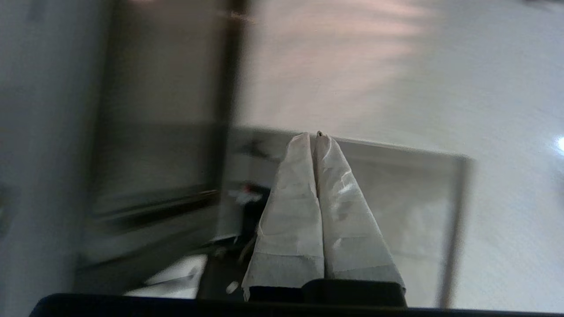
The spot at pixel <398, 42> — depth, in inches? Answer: 14.8 inches
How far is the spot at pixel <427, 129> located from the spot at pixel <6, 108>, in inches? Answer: 25.8 inches
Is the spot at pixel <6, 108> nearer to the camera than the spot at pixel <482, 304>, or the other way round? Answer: the spot at pixel <482, 304>
